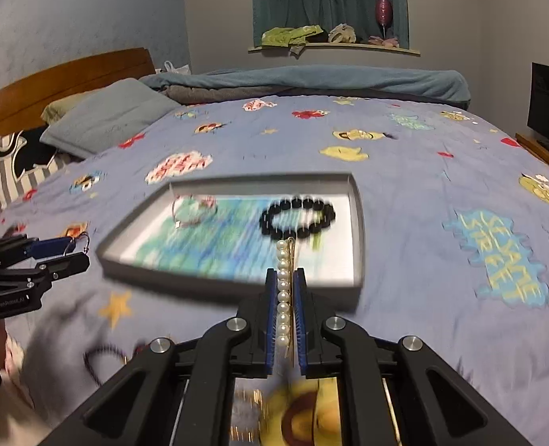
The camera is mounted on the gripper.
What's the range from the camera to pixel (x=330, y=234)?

Its depth is about 26.3 centimeters.

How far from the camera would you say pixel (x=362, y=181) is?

Its depth is about 35.4 centimeters.

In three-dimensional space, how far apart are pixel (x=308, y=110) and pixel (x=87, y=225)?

That's roughly 77.7 centimeters.

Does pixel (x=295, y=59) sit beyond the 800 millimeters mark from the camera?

Yes.

